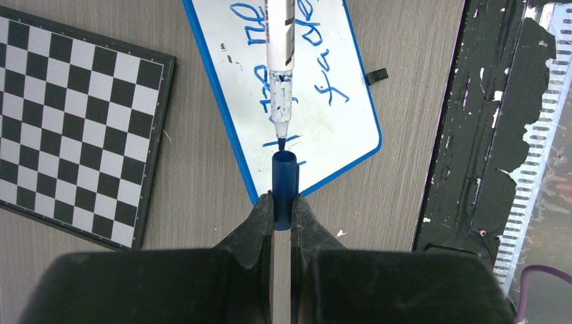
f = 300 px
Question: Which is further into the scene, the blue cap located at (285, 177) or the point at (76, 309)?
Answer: the blue cap located at (285, 177)

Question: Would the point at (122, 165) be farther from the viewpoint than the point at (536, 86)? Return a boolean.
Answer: true

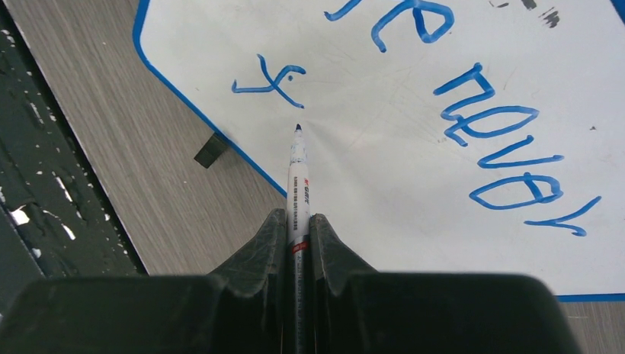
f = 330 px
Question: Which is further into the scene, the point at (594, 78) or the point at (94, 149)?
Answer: the point at (94, 149)

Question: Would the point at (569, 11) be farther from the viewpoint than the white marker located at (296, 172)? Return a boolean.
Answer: false

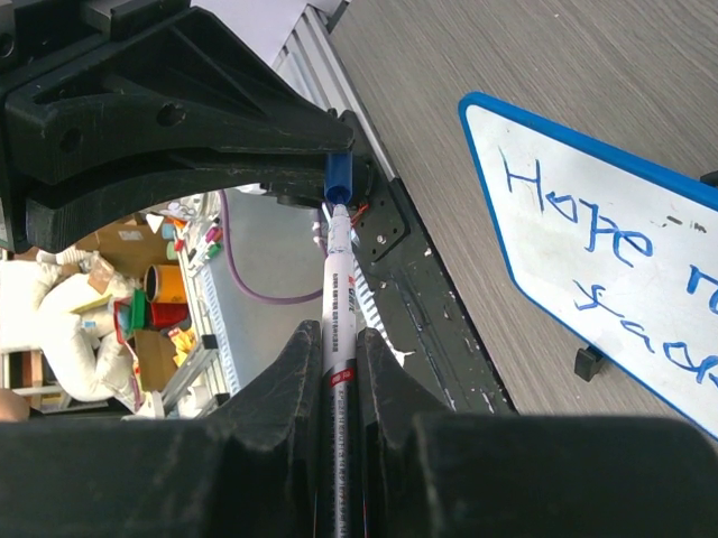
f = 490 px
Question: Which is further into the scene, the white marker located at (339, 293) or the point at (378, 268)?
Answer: the point at (378, 268)

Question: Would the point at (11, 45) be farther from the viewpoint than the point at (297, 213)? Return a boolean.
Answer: false

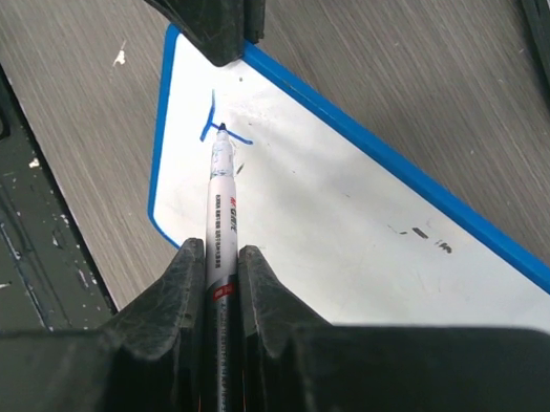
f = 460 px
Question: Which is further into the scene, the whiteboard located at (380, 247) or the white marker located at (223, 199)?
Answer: the whiteboard

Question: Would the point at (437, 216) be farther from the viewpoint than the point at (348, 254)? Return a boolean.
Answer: false

